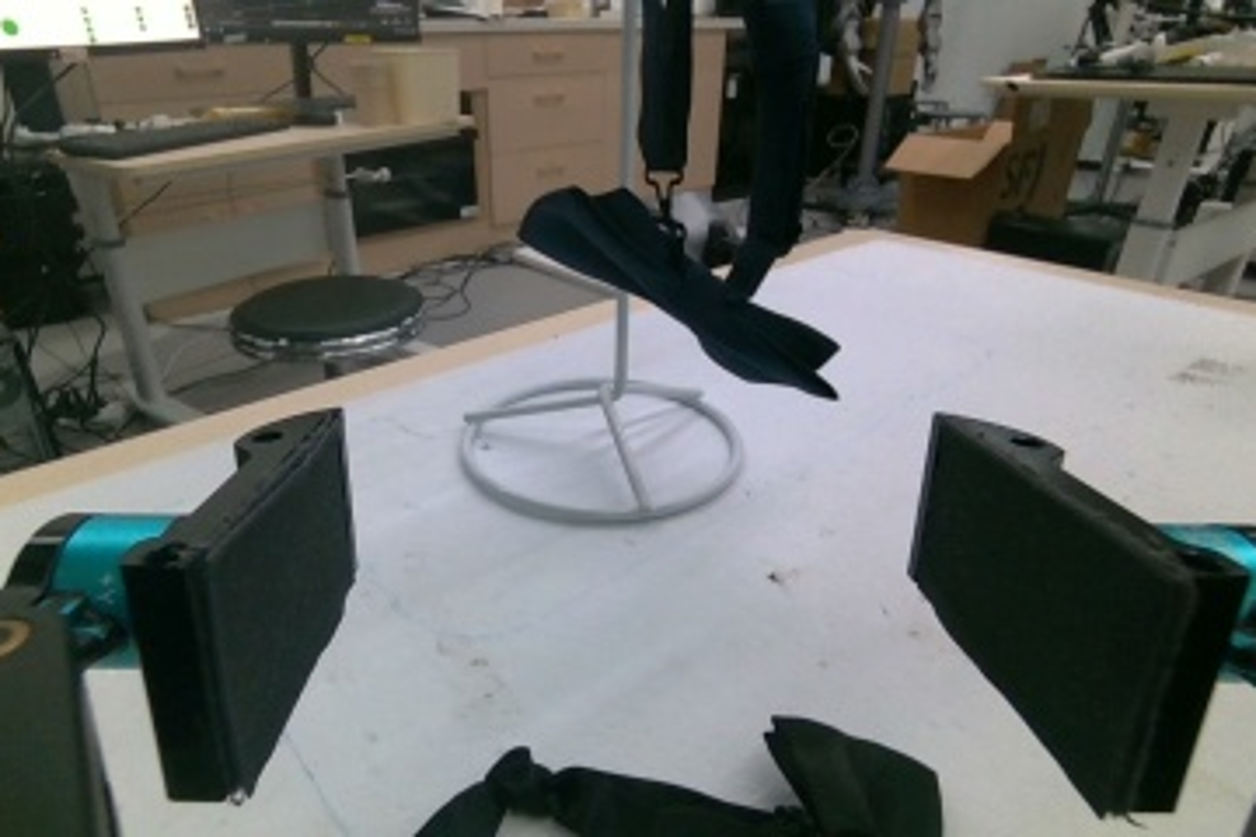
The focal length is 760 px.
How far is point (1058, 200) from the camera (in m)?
2.347
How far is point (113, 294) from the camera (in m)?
1.611
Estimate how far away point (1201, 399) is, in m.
0.414
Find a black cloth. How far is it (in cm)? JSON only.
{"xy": [598, 235], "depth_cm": 23.3}
